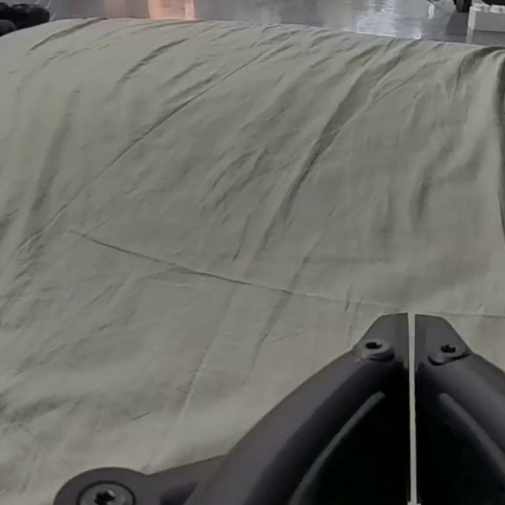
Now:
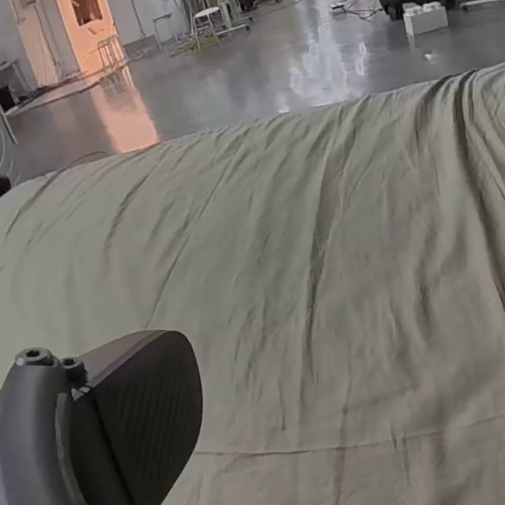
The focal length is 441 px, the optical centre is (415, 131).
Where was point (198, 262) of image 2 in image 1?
[210, 108]
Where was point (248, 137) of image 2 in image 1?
[295, 36]
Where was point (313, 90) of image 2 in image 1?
hidden
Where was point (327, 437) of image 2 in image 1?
[277, 278]
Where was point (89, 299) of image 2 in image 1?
[89, 109]
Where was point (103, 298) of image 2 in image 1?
[103, 112]
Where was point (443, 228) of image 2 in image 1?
[460, 147]
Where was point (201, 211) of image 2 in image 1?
[229, 75]
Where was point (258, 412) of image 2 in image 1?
[214, 236]
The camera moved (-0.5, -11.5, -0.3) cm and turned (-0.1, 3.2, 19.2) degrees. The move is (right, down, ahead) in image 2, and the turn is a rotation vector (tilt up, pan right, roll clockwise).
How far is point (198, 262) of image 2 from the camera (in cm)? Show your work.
Same point in image 1: (210, 108)
Lens distortion: too large to triangulate
Estimated depth ~ 54.8 cm
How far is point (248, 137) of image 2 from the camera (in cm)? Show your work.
Same point in image 1: (295, 36)
Lens distortion: too large to triangulate
Estimated depth ~ 91.3 cm
